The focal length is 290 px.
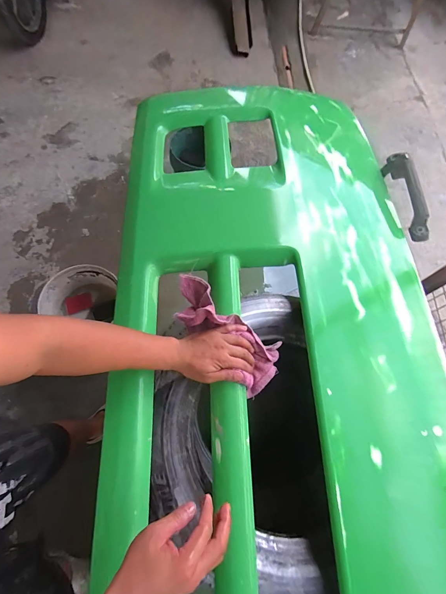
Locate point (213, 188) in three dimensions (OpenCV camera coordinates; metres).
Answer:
(-0.026, -0.251, 0.698)

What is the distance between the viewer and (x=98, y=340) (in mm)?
396

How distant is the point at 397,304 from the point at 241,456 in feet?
1.502

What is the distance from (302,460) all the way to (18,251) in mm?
1466

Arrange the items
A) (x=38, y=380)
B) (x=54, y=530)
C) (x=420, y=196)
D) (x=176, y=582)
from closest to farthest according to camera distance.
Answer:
(x=176, y=582) → (x=420, y=196) → (x=54, y=530) → (x=38, y=380)

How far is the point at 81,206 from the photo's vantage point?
1517mm

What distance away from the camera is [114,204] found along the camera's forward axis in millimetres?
1549

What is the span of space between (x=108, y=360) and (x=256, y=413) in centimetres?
60.2

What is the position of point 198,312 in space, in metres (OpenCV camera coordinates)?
(-0.049, 0.031, 0.541)

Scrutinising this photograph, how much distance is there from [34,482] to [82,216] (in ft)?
4.262

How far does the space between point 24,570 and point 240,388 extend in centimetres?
54.7

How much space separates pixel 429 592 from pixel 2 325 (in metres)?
1.134

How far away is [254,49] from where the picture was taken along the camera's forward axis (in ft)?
7.126

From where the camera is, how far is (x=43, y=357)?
34.4 centimetres

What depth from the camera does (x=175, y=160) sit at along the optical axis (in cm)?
143.8

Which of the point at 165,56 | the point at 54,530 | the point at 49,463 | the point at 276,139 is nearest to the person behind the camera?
the point at 49,463

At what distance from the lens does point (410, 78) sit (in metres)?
2.233

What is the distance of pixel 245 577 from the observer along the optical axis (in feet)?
1.381

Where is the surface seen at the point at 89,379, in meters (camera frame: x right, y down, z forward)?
(-0.570, 0.355, 1.190)

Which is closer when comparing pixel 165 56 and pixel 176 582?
pixel 176 582

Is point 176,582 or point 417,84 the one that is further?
point 417,84

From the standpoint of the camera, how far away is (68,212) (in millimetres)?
1489
